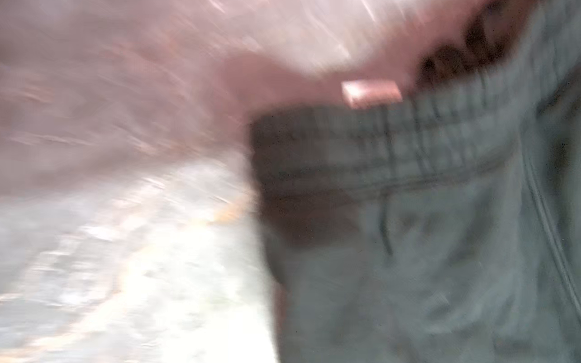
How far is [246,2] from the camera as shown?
0.580 feet

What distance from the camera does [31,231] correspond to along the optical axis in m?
0.158

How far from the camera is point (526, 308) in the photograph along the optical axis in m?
0.174

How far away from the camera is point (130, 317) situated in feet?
0.547

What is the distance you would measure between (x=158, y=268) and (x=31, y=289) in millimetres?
63

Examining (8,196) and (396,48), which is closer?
(8,196)

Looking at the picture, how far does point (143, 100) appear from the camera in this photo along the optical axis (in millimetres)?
168

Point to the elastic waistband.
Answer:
[383,144]

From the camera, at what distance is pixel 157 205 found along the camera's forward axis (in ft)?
0.555

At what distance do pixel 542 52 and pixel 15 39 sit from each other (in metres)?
0.267

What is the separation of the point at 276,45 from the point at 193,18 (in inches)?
1.78

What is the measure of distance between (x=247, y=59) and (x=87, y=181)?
105mm

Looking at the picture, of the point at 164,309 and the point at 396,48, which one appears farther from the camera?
the point at 396,48

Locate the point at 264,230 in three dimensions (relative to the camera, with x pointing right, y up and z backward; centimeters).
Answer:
(-1.5, -2.8, -17.9)

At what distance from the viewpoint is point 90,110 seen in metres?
0.163

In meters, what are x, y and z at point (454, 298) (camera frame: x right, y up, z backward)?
(0.091, -0.061, -0.161)

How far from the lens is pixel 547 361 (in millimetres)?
182
